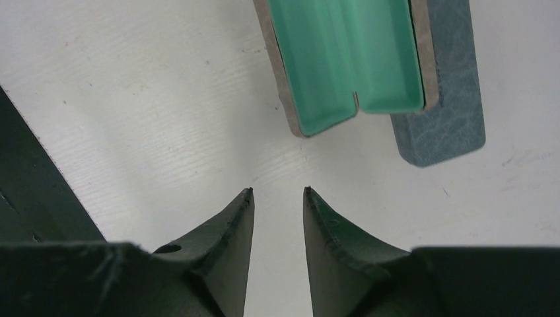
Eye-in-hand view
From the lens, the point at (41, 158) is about 26.6 cm away.
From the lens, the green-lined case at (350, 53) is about 24.0 cm away.
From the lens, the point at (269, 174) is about 28.2 cm away.
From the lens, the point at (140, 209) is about 28.5 cm away.
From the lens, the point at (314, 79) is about 24.9 cm away.
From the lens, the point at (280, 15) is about 22.5 cm away.
